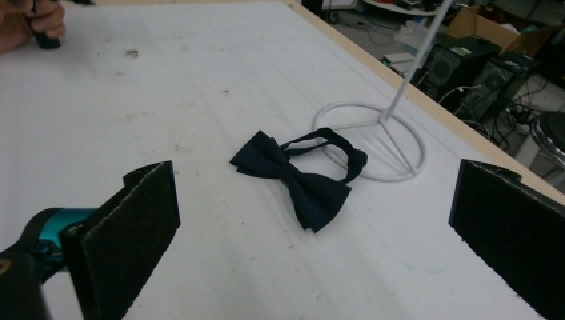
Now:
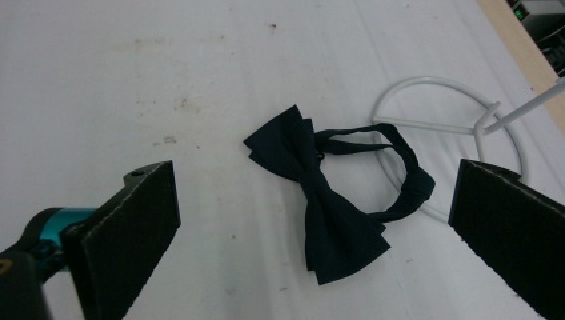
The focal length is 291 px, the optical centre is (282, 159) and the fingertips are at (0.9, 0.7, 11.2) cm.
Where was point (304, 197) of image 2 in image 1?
[284, 186]
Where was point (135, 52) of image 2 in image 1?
[128, 123]
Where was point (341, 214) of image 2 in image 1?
[314, 182]
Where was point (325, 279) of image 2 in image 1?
[318, 228]
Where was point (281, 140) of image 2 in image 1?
[257, 153]
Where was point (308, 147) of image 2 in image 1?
[278, 151]
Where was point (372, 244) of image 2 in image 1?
[340, 194]
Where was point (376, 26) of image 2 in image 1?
[296, 80]
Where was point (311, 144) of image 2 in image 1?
[279, 149]
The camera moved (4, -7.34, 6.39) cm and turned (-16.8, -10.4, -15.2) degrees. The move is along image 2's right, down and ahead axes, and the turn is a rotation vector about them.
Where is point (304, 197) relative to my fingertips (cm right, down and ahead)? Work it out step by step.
Match in image 1: (284, 186)
Lens distortion: small
With the camera's turn undone = (284, 186) rotated by (16.8, 10.4, 15.2) degrees = (342, 107)
Shift in y = 107 - 197 = -90 px
Pixels from centre = 107 - 159 = -52 px
Depth = (focal length × move down - pixels from centre × move ahead) / shift = (291 × (-7.34) - (-52) × 6.39) / (-90) = (-2135.94 - (-332.28)) / (-90) = -1803.66 / (-90) = 20.0 cm
Right of the camera = (x - centre x) × depth / focal length = (304 - 282) × 20.0 / 291 = 1.5 cm
Down from the camera = (y - centre y) × depth / focal length = (197 - 159) × 20.0 / 291 = 2.6 cm
Offset = (right, down, depth) - fingertips = (1.5, 2.6, 20.0) - (0.9, 0.7, 11.2) = (0.6, 1.9, 8.8) cm
Between the fingers? no
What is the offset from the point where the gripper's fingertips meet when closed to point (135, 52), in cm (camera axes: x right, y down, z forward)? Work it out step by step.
Match in image 1: (128, 123)
Lens distortion: small
With the camera's turn undone = (128, 123) rotated by (16.8, 10.4, 15.2) degrees = (205, 3)
Shift in x = 205 - 135 = 70 px
Pixels from centre = 205 - 282 = -77 px
Depth = (focal length × move right - pixels from centre × move ahead) / shift = (291 × 4 - (-77) × 6.39) / 70 = (1164 - (-492.03)) / 70 = 1656.03 / 70 = 23.7 cm
Right of the camera ≈ -12.2 cm
Down from the camera ≈ -8.8 cm
Offset = (right, down, depth) - fingertips = (-12.2, -8.8, 23.7) - (0.9, 0.7, 11.2) = (-13.1, -9.5, 12.5) cm
Between the fingers? no
